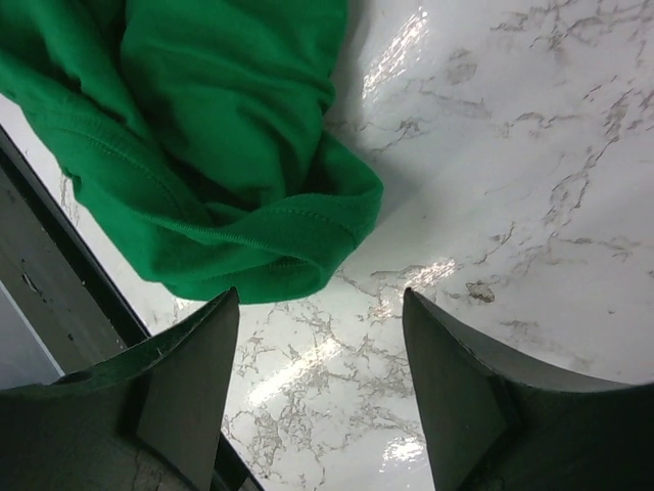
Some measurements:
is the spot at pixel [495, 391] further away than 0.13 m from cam no
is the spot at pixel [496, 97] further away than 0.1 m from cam yes
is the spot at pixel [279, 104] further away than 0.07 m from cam yes
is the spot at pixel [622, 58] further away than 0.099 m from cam yes
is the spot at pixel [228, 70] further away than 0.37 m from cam no
